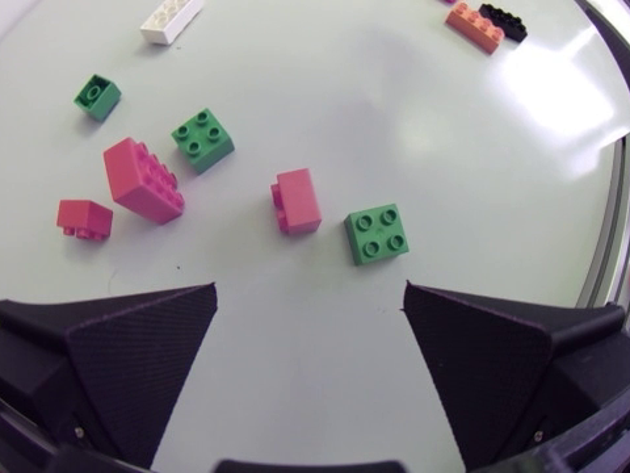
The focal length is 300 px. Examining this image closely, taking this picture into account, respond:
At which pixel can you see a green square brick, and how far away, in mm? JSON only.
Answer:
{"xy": [376, 235], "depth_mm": 175}

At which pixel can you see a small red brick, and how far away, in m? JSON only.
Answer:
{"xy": [297, 201], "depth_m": 0.163}

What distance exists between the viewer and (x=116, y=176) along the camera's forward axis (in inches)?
4.92

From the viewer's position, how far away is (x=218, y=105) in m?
0.201

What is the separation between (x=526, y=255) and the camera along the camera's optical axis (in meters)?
0.203

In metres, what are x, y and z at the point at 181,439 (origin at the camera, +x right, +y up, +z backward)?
(-0.093, -0.148, -0.162)

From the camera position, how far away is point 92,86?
180 mm

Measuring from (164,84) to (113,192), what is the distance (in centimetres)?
13.2

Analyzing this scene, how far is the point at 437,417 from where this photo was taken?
0.584 ft

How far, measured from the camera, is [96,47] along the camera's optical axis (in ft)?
0.671

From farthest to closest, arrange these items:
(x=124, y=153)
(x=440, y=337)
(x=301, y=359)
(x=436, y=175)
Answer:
(x=436, y=175) > (x=301, y=359) > (x=124, y=153) > (x=440, y=337)

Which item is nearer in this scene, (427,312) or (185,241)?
(427,312)

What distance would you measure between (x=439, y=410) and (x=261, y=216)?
0.623ft

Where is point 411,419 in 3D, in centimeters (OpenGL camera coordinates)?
(6.9, -13.2, -17.7)

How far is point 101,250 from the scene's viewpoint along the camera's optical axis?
0.585ft

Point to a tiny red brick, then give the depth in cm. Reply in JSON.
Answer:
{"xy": [83, 218], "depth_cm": 15.1}

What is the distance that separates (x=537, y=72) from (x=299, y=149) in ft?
1.020

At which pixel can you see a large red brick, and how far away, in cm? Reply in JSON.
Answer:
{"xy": [143, 180], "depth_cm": 13.0}

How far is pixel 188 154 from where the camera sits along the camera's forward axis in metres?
0.173

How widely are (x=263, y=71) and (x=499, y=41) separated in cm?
24.8

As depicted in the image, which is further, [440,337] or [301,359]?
[301,359]
